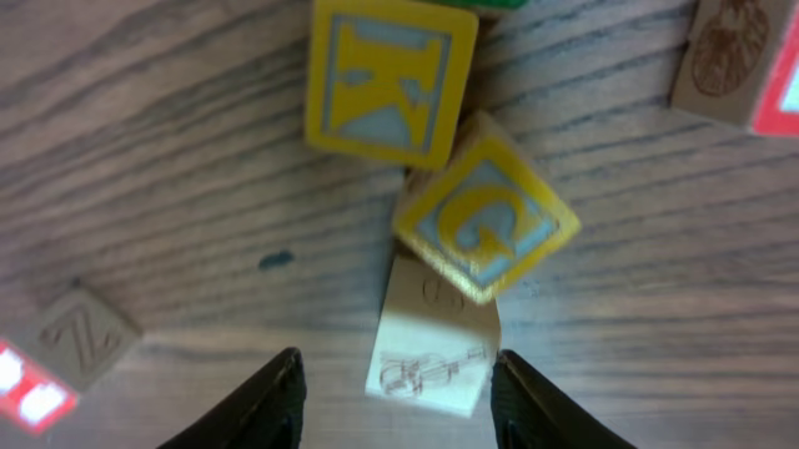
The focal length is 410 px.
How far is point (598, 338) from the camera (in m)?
0.131
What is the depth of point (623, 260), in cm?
11.9
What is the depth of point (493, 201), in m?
0.084
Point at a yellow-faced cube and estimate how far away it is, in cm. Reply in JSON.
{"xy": [392, 45], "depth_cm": 7.4}
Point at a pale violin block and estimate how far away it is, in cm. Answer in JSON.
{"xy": [440, 331], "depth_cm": 10.1}
